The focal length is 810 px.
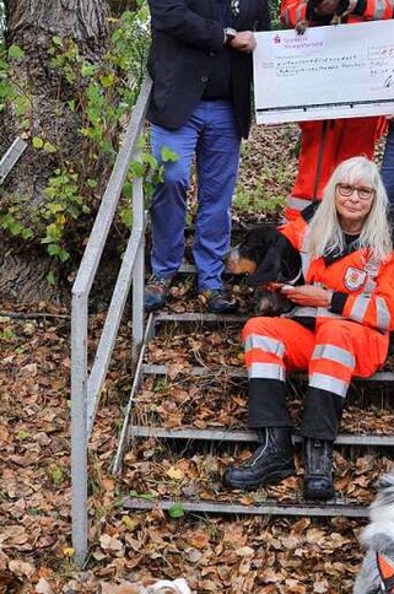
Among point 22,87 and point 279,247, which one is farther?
point 22,87

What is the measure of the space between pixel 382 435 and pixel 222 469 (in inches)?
36.2

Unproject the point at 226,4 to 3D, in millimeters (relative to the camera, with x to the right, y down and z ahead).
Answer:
(192, -1902, 5196)

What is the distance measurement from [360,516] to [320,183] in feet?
7.29

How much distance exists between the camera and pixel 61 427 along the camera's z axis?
5.17 metres

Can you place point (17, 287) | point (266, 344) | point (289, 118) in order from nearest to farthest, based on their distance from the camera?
point (266, 344) → point (289, 118) → point (17, 287)

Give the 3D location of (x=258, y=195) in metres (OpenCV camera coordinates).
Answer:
(0.62, -1.02, 8.08)

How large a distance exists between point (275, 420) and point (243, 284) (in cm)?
143

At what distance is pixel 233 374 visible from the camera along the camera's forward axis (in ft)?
16.2

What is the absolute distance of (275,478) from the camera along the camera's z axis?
4.39 meters

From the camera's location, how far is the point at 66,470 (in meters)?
4.76

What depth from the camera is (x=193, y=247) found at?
579cm

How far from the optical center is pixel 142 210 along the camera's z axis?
16.5ft

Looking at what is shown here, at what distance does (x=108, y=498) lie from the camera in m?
4.35

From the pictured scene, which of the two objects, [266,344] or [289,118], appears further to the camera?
[289,118]

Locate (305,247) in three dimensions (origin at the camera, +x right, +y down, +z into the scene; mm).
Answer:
(633, -291, 4678)

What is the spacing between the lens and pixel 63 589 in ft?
12.9

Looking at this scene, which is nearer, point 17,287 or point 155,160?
point 155,160

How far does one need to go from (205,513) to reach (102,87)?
3.00m

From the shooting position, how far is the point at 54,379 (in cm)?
563

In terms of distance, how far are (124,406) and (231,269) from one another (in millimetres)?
1182

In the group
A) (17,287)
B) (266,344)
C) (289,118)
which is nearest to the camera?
(266,344)

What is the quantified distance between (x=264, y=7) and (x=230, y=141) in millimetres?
944
